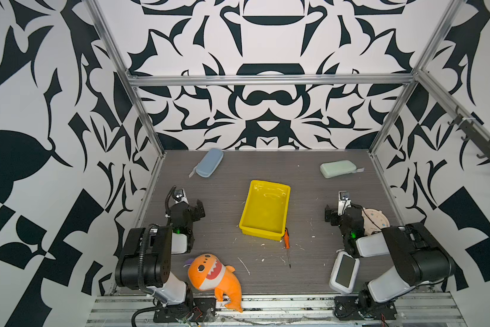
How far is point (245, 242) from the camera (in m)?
0.909
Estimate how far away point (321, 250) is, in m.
0.888
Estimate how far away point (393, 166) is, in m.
1.115
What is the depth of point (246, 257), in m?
0.870
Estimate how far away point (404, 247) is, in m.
0.489
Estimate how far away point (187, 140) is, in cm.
122.1
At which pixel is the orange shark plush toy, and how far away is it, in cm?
(206, 273), 74.6 cm
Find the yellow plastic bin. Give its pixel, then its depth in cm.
(264, 215), 97.9 cm
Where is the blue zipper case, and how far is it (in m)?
(207, 166), 1.139 m
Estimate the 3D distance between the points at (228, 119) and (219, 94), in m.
0.140
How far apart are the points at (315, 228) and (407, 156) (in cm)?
53.1
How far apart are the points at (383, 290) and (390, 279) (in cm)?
5.8
